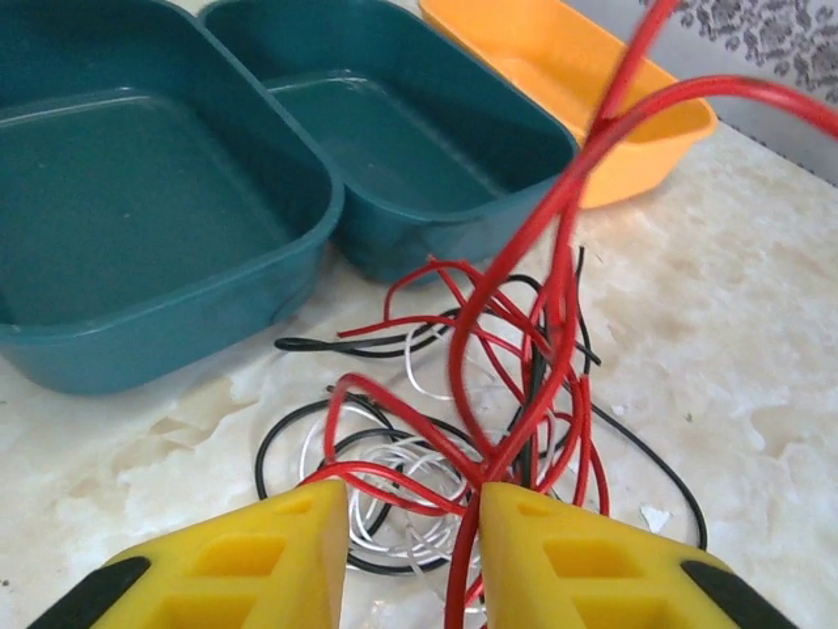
Prompt: How far in front of the end effector tip, along its axis, is the teal bin at (170, 209)?
Response: The teal bin at (170, 209) is 22.1 cm ahead.

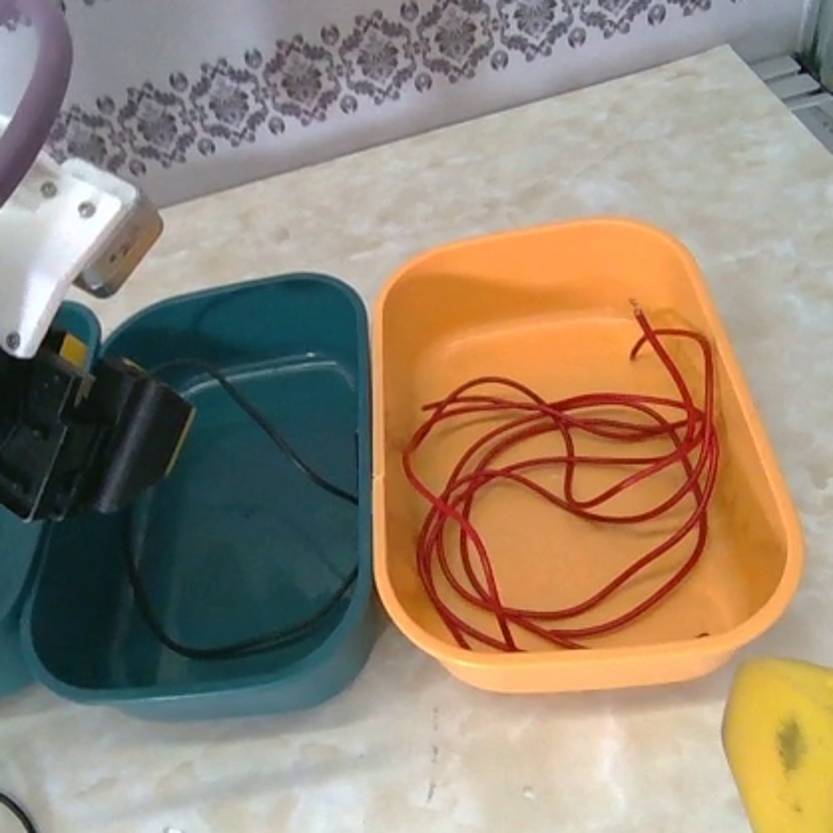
Prompt: How far in front of the end effector tip, along its axis, is the orange bin at (527, 305)?
Response: The orange bin at (527, 305) is 37.0 cm ahead.

